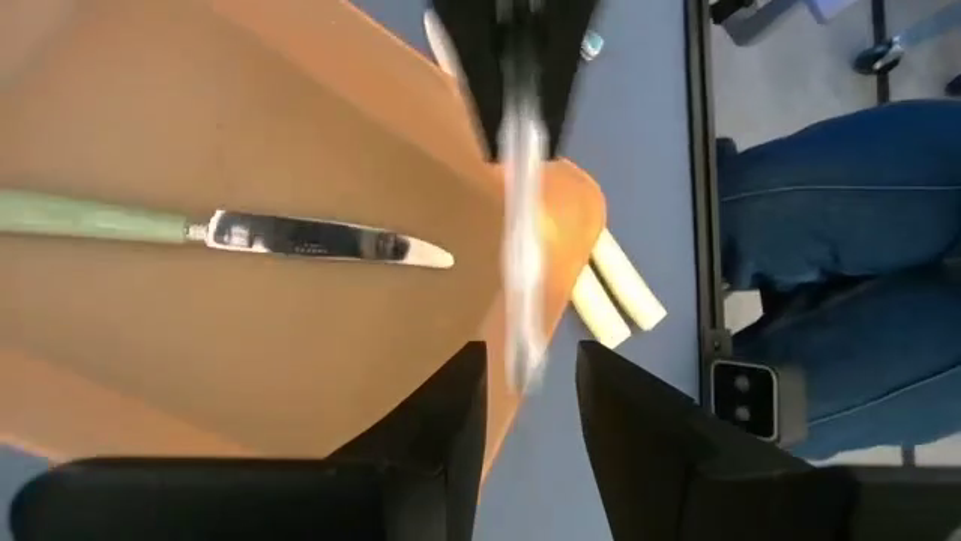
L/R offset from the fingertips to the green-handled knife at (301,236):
9.9 cm left
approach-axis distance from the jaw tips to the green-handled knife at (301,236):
12.8 cm
